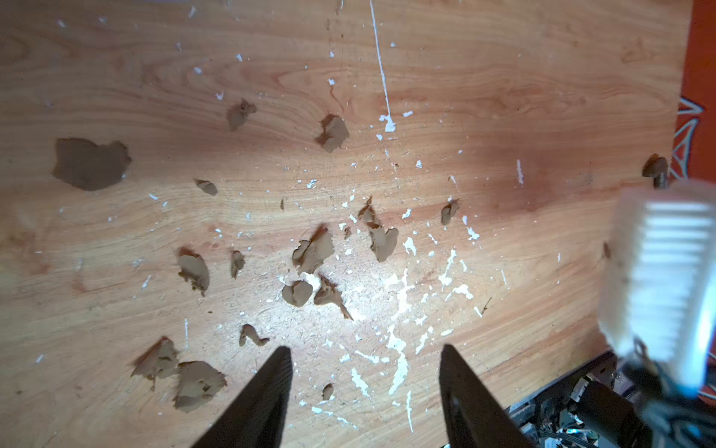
- Need the left-right offset of the white brush at (657, 304) wrt the fingertips. Report lengths in centimeters. Roughly is fine. Answer in a sentence.
- I'd say 15 centimeters to the right.
- What distance along the pointing axis separates the jaws from the white brush at (657, 304) in centimeters? Roughly is fine. Tell me briefly.
- About 3 centimeters, forward only.
